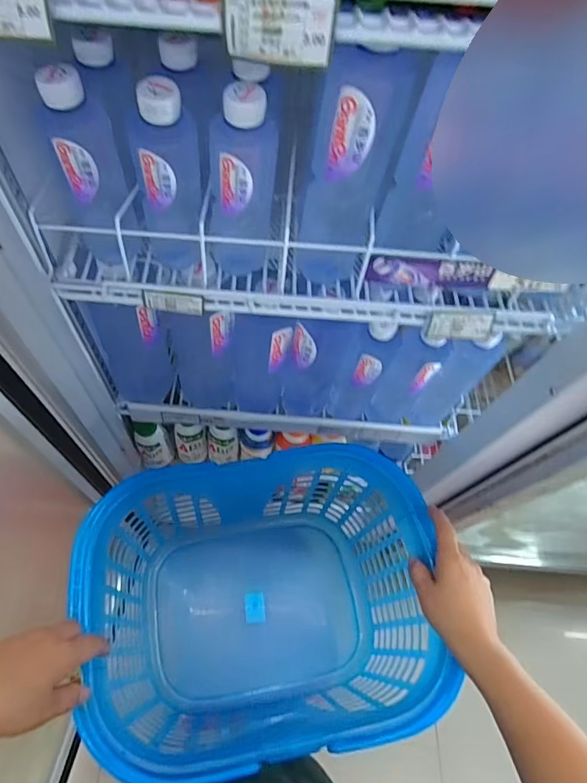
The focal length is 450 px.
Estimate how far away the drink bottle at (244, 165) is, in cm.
42.1
